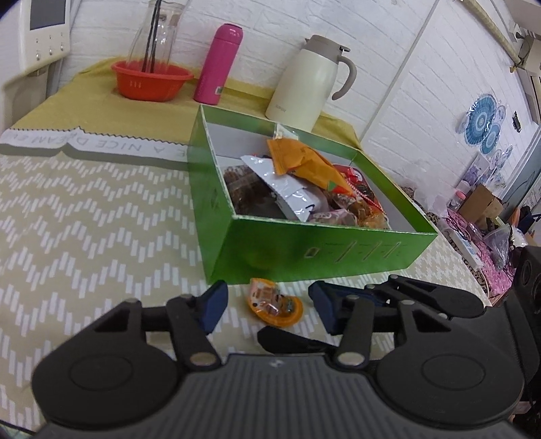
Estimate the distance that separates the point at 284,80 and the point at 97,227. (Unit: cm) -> About 54.0 cm apart.
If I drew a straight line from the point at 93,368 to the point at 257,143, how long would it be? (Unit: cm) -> Roughly 32.8 cm in a straight line.
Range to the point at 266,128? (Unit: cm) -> The camera is 32.5 cm from the point at 266,128.
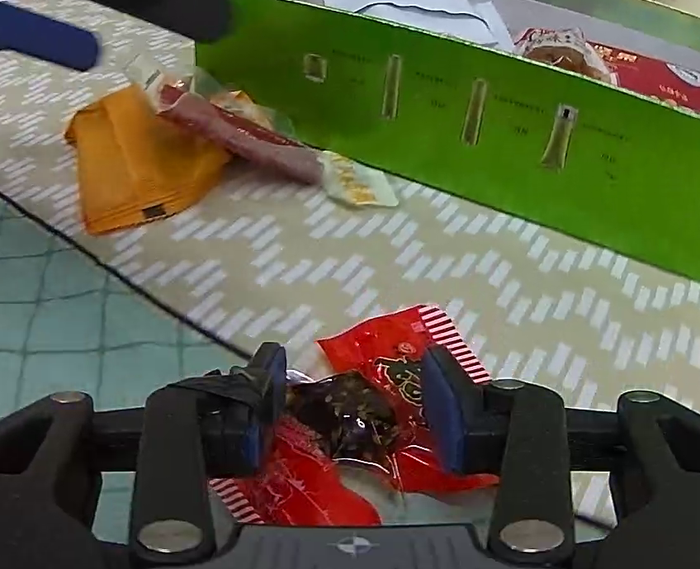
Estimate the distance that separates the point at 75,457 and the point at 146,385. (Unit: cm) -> About 10.2 cm apart.
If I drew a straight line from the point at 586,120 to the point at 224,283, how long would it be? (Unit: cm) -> Roughly 14.6 cm in a straight line.
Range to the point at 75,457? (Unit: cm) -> The camera is 7.6 cm from the point at 75,457.
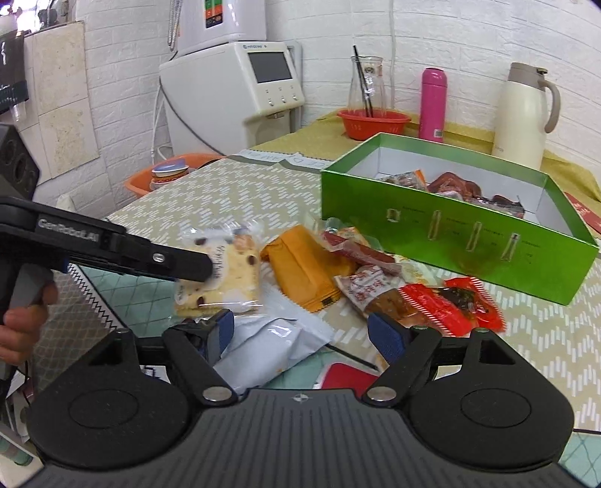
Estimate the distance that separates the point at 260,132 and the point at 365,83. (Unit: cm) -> About 32.8 cm apart.
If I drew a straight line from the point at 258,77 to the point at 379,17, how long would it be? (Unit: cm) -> Roughly 37.4 cm in a straight line.
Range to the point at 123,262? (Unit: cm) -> The camera is 12.2 cm from the point at 123,262.
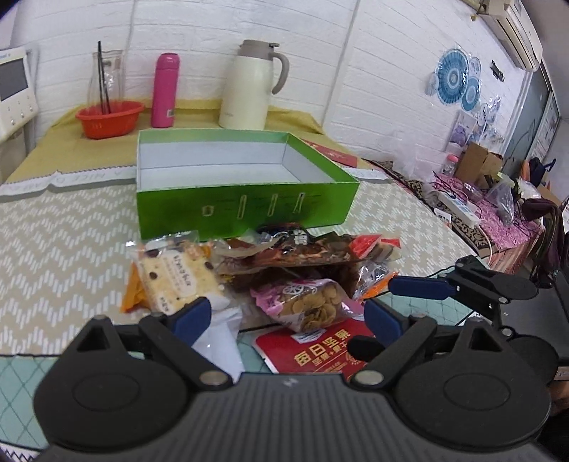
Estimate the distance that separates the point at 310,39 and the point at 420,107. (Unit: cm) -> About 63.5 cm apart.
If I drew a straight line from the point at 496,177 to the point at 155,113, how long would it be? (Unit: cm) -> Roughly 181.2 cm in a straight line.
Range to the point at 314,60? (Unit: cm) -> The camera is 71.1 cm from the point at 314,60.
